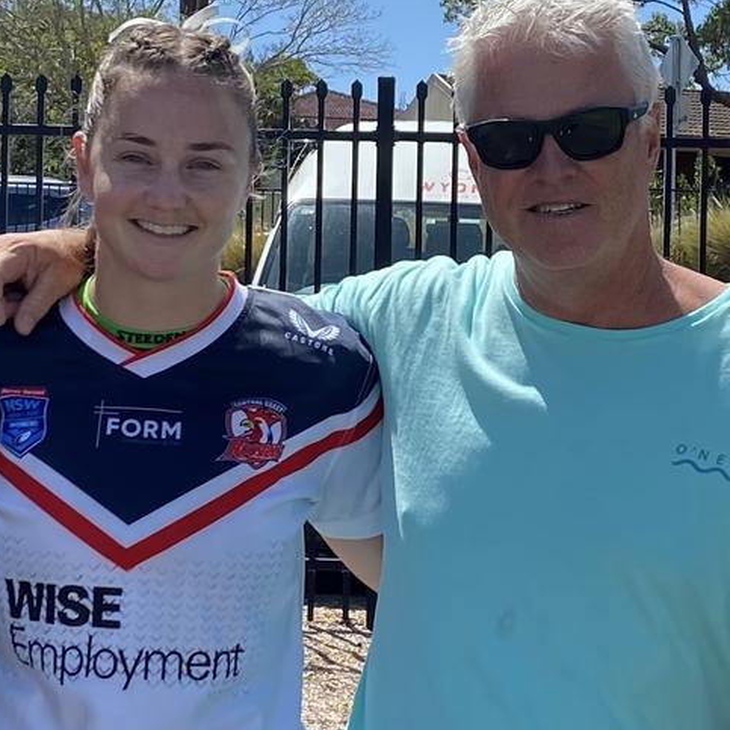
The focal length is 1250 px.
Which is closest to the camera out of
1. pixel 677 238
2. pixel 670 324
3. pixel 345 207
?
pixel 670 324

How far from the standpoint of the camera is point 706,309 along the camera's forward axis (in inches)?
73.8

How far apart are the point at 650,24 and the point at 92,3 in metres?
12.6

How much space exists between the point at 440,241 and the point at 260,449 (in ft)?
20.6

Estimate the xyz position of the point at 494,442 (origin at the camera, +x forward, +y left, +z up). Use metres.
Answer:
(1.89, -0.20, -0.12)

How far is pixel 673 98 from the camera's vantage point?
6.35 metres

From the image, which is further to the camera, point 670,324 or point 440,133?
point 440,133

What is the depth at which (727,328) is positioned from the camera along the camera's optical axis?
72.4 inches

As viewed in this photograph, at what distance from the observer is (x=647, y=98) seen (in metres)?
1.95

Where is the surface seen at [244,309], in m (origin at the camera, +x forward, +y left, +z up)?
(2.07, 0.20, 0.09)

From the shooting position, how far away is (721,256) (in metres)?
10.4

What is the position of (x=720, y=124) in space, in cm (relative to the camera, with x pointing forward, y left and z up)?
(2999, -847, 573)

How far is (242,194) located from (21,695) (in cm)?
87

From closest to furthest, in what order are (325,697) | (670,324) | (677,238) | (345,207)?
(670,324), (325,697), (345,207), (677,238)

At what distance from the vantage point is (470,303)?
6.91ft

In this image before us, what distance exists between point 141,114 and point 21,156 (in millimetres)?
23622

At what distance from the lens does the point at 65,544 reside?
1854 mm

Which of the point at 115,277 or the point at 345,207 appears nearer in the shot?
the point at 115,277

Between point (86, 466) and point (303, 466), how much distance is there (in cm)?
34

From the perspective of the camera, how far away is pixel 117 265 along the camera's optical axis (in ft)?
6.62

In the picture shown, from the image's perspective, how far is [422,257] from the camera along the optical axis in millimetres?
6303

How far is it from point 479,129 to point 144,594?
2.87 ft

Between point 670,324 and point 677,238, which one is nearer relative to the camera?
point 670,324
